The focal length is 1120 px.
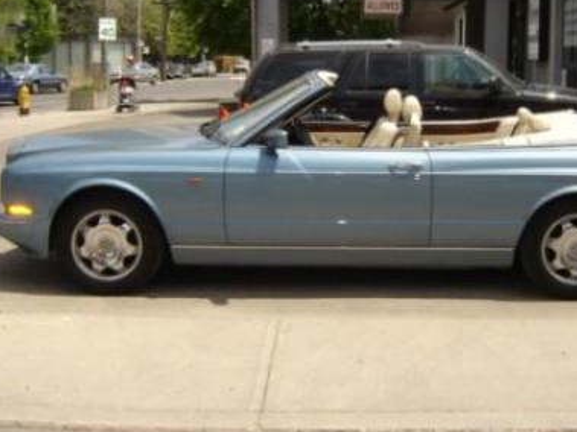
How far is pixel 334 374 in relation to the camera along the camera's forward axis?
5747mm

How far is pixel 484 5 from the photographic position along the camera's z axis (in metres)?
25.3

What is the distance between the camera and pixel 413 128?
7503 mm

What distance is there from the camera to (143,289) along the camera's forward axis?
7513mm

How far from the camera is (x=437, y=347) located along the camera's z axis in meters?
6.11

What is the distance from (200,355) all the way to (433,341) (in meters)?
1.29

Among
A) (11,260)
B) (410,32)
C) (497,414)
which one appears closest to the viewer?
(497,414)

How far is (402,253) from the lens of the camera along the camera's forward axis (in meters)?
7.19

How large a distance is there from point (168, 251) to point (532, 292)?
95.8 inches

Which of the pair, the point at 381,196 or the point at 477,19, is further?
the point at 477,19

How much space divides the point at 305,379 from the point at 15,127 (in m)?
20.2

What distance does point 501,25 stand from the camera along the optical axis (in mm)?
24291

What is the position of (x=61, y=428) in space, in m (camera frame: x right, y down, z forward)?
(-1.03, 0.97, 5.19)

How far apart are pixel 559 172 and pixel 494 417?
236 centimetres

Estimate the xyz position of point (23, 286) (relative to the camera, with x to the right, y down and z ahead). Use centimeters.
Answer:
(-180, 48, 776)

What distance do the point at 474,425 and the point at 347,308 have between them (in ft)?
6.89

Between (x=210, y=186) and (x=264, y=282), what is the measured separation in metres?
0.97

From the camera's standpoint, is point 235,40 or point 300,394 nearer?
point 300,394

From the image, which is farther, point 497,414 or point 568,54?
point 568,54

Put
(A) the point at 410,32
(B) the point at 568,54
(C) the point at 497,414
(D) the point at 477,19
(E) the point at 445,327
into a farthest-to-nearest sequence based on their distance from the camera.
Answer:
(A) the point at 410,32 > (D) the point at 477,19 > (B) the point at 568,54 > (E) the point at 445,327 > (C) the point at 497,414

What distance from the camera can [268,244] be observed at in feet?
23.7

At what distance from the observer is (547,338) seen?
623 cm

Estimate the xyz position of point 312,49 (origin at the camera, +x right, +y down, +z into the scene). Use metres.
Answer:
(0.27, -1.83, 12.28)
